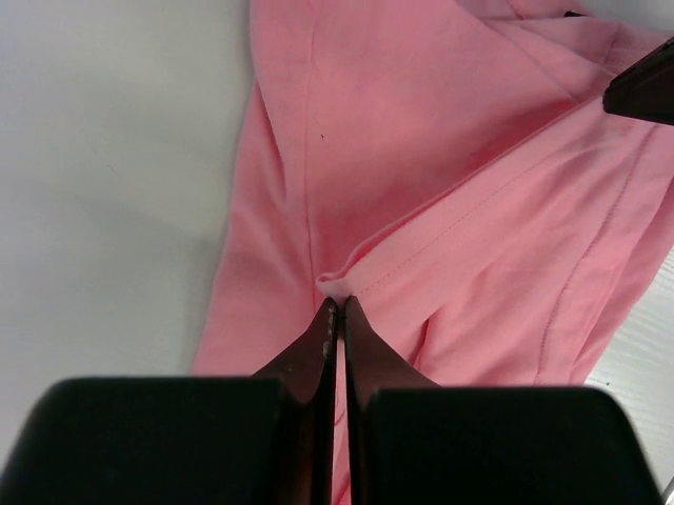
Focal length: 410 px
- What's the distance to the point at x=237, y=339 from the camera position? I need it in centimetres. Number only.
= 19
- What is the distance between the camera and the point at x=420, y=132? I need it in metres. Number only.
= 0.18
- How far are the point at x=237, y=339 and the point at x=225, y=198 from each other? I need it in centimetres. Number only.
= 6
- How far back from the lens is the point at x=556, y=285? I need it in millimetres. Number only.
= 205
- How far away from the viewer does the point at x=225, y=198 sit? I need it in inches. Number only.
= 7
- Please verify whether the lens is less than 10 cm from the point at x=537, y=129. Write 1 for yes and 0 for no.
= 0
